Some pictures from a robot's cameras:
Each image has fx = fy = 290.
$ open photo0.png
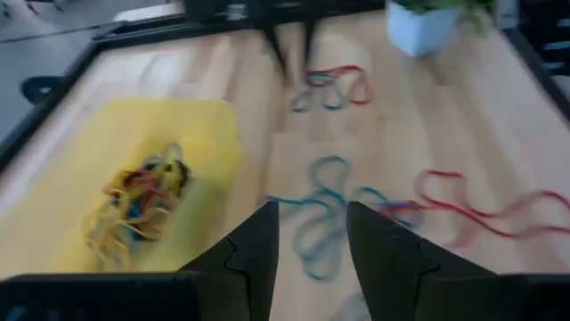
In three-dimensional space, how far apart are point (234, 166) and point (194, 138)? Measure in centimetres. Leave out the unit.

8.3

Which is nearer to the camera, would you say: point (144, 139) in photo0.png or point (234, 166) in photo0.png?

point (234, 166) in photo0.png

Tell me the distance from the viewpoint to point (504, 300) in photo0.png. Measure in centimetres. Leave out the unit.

3.9

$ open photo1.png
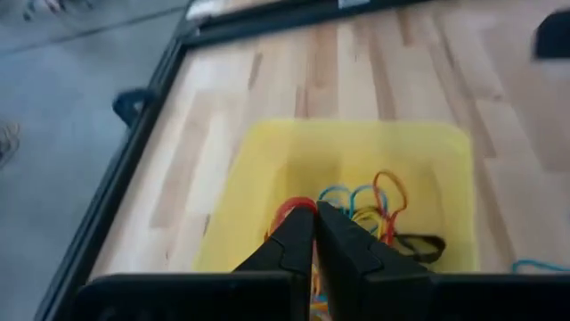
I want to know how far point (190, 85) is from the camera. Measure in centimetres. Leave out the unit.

46.5

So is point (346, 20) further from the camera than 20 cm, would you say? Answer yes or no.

yes

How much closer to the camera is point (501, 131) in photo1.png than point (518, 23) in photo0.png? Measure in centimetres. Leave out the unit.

13.7

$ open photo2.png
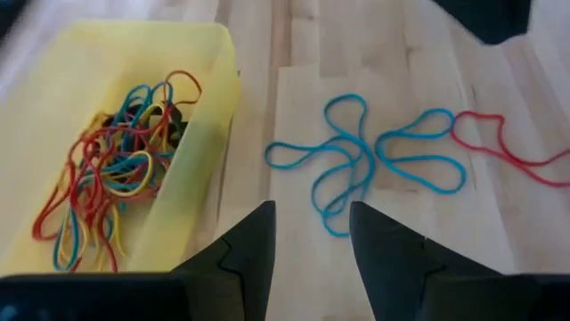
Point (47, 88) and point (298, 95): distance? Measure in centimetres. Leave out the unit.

24.7

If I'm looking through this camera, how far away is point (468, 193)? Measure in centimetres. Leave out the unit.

22.3

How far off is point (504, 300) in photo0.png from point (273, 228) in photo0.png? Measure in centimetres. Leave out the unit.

5.7

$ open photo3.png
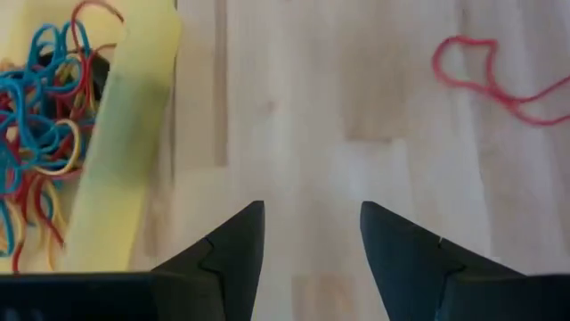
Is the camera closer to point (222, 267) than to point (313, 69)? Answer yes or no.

yes

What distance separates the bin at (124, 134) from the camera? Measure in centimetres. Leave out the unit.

18.4

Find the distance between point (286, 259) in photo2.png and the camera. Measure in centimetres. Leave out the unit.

22.3

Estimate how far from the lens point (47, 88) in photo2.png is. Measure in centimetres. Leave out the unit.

28.0

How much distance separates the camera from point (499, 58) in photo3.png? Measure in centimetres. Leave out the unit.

20.6

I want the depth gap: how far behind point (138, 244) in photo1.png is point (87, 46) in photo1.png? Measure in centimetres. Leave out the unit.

245.2

